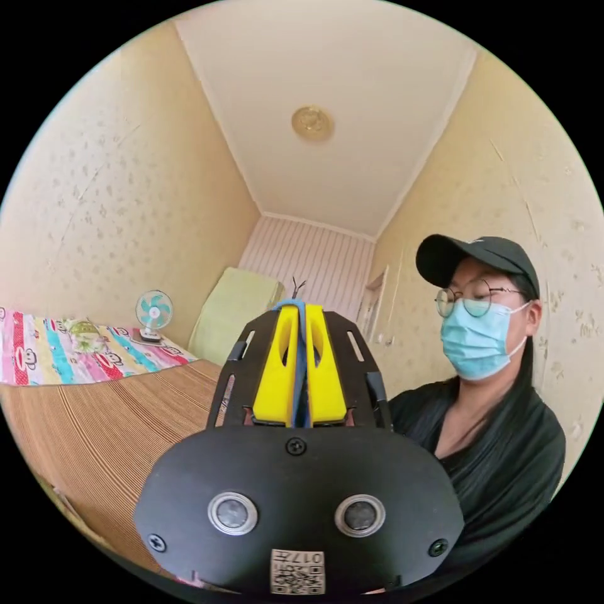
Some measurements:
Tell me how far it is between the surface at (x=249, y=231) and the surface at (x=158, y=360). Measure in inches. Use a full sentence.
Measured in 3D, the distance from the surface at (x=249, y=231) to the surface at (x=158, y=360) is 96.3in.
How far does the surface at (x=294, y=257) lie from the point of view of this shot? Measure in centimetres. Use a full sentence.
From the lens, the surface at (x=294, y=257) is about 279.4cm away.
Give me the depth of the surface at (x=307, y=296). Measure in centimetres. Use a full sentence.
In this image, the depth of the surface at (x=307, y=296) is roughly 269.4cm.
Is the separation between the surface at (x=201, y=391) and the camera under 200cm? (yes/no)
Yes
